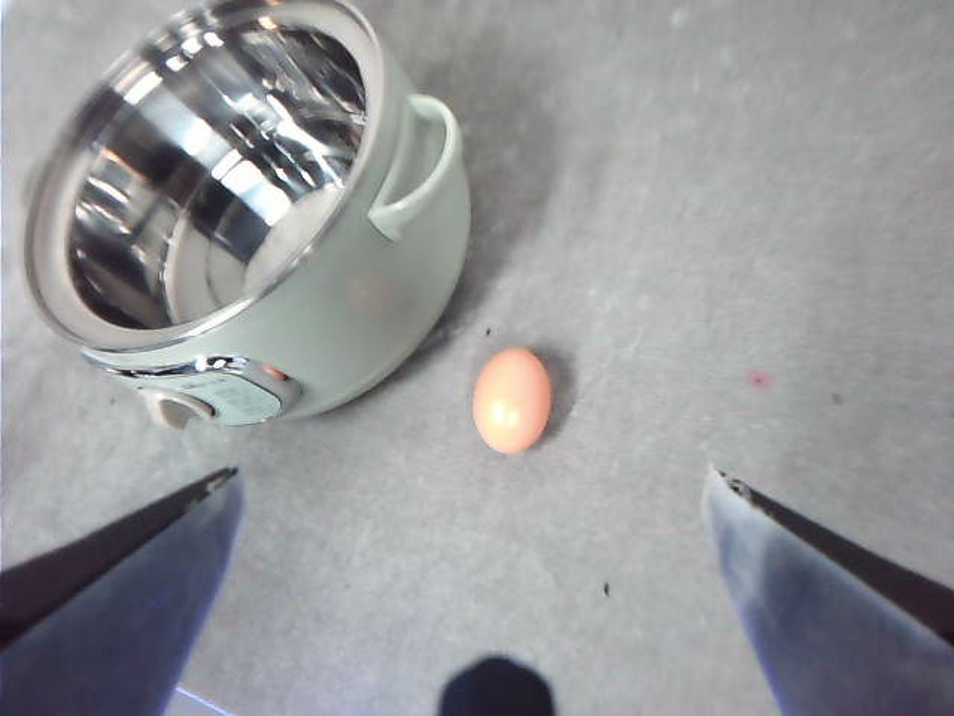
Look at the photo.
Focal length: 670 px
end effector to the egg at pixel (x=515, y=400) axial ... 22.0 centimeters
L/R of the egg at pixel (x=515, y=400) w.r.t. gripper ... right
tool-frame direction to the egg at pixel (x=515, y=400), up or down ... down
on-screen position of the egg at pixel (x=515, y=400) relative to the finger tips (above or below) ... above
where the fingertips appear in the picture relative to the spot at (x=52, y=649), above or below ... above
